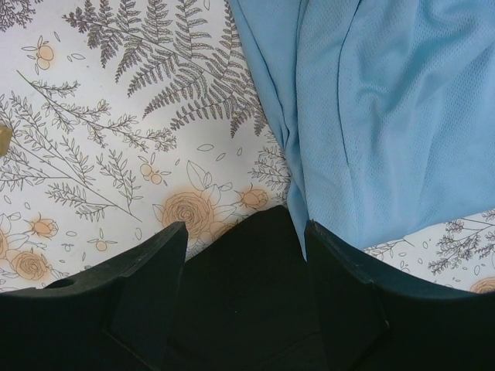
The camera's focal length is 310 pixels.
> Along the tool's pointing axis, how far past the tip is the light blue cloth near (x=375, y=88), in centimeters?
9.9 centimeters
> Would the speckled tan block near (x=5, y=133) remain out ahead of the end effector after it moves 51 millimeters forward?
yes
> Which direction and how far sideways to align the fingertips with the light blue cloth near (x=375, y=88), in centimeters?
right: 8.6 centimeters
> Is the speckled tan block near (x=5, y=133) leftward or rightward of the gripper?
left
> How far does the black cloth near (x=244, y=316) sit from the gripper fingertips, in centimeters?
13.5 centimeters
